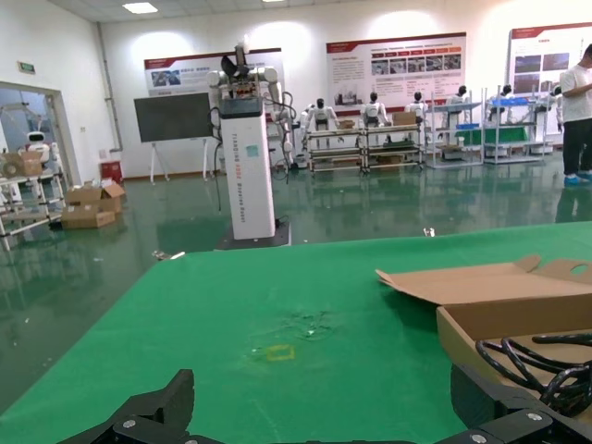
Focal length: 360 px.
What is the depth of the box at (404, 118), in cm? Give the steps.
True span ≈ 38.6 cm
Opposite edges: (392, 118), (416, 118)
Span in pixels = 416 − 392 = 24 px
Distance from the camera = focal length × true span / span in pixels = 360 × 38.6 / 24 = 579.0 cm
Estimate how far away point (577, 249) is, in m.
0.769
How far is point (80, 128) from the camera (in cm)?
629.3
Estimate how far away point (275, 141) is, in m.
5.926
